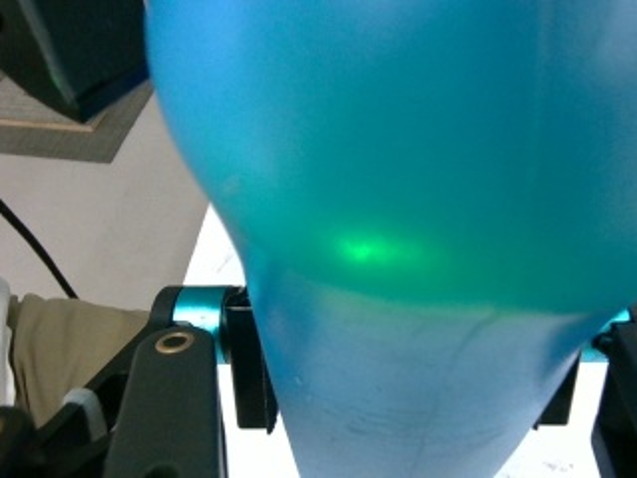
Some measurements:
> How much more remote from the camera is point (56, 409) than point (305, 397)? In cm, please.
~29.0 cm
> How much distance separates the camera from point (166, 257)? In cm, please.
~115.9 cm
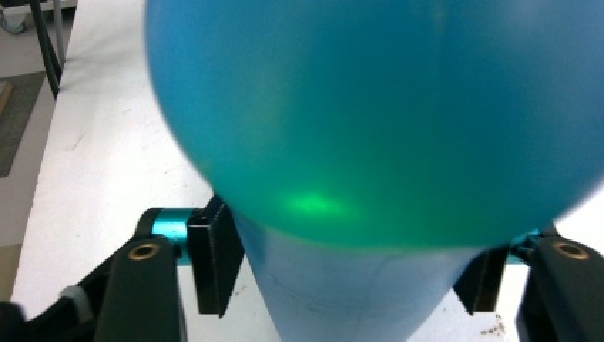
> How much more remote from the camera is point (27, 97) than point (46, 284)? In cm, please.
~120.5 cm
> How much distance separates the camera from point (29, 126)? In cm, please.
~127.0 cm
